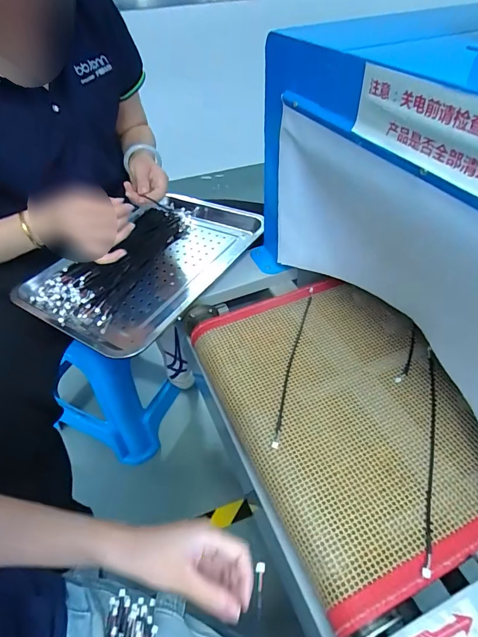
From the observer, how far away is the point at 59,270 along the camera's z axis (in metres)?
0.657

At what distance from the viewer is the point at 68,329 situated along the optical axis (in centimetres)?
56.5

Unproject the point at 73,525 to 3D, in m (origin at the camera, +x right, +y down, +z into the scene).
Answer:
(-0.149, 0.185, 0.351)

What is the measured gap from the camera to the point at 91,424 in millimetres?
1007

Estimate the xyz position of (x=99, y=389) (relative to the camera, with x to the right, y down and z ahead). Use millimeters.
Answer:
(-338, 172, 933)

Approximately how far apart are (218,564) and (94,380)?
0.643 metres

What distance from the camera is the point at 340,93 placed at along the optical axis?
476 millimetres

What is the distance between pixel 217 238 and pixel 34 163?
34.4 cm

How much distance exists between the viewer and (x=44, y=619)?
0.379 m

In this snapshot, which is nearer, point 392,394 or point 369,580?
point 369,580

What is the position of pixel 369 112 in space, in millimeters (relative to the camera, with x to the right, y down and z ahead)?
(127, -200, 370)

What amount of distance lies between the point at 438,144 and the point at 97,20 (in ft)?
2.401

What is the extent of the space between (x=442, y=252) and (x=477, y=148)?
134 mm

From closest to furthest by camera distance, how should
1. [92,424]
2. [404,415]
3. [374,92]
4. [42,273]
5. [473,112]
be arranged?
[473,112] < [374,92] < [404,415] < [42,273] < [92,424]

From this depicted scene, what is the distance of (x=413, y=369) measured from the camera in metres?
0.520

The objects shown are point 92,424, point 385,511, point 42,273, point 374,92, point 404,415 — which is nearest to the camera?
point 374,92

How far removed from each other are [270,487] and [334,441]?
9.1 cm

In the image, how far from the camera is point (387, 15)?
520mm

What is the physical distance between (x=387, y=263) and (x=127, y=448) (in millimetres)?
845

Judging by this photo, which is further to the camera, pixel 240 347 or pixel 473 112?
pixel 240 347

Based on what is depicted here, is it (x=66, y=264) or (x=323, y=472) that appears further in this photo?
(x=66, y=264)

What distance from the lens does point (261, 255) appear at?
67.9cm

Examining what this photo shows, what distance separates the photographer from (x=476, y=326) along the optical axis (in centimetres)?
39.2
